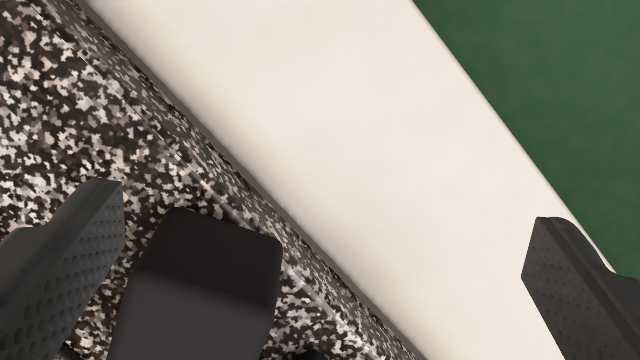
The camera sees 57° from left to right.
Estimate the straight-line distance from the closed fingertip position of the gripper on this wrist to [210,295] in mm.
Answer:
202

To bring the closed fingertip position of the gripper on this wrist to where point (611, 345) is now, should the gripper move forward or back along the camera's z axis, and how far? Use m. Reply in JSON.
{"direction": "back", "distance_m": 0.048}

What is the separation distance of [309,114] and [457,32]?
79.7 centimetres

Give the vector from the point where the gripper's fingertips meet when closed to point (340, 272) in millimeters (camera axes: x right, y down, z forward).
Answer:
(16, 67, 357)

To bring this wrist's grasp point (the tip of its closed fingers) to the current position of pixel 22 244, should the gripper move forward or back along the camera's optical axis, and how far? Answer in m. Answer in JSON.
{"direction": "back", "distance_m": 0.040}

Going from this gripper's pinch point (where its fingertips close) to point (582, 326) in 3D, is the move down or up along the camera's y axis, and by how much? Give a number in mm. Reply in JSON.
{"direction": "down", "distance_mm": 18}

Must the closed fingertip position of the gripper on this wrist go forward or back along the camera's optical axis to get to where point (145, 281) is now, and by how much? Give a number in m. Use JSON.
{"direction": "forward", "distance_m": 0.178}

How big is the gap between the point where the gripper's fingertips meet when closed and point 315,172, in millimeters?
308

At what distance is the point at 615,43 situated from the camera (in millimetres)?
1164

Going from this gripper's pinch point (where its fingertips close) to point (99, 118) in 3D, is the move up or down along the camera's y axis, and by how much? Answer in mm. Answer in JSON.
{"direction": "up", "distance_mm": 56}

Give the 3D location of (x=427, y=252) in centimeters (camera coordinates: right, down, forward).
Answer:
(9.0, 6.1, 49.8)

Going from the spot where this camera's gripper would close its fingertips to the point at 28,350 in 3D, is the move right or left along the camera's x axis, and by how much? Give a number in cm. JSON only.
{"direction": "left", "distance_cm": 5.6}

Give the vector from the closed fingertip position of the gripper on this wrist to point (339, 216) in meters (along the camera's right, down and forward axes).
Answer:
(0.014, 0.016, 0.322)

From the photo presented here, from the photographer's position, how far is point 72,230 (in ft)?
0.43

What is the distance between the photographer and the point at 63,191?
0.43m

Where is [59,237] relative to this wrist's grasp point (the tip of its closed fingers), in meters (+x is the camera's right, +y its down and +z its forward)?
(-0.058, -0.001, -0.035)

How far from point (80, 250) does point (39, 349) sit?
24 mm

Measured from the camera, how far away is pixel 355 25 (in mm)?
425

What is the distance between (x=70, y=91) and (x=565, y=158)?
1.10 m

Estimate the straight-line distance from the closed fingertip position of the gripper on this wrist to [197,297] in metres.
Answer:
0.20
